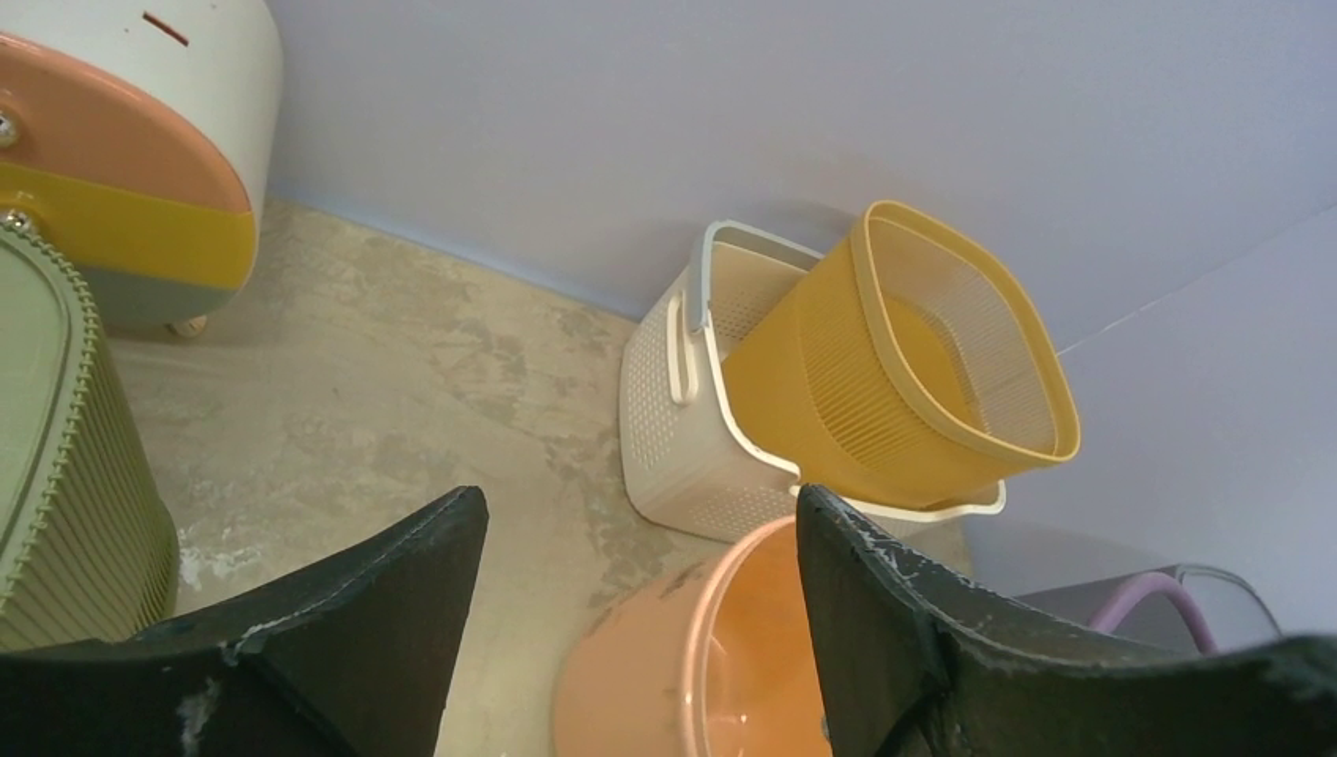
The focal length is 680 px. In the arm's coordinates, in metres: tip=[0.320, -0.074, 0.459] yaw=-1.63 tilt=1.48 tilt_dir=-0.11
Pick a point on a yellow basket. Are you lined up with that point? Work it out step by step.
Yellow basket: pixel (897, 385)
Where the gripper would land if lowered vertically: (320, 749)
Error right in the picture: about 0.297 m
Error up in the picture: about 0.234 m
Picture right, in the arm's axes = (cos(yaw), sin(yaw)) = (cos(-1.63), sin(-1.63)) = (-0.059, -0.998)
Picture up, in the arm's axes = (-sin(yaw), cos(yaw)) = (0.998, -0.059)
Move = error right * picture right + error up * picture up = 0.297 * (-0.059, -0.998) + 0.234 * (0.998, -0.059) = (0.216, -0.310) m
New position = tip + move = (0.320, -0.074) + (0.216, -0.310) = (0.536, -0.384) m
Length of the move = sqrt(0.216^2 + (-0.310)^2) = 0.378 m
Lined up (within 0.02 m)? 0.378 >= 0.02, so no
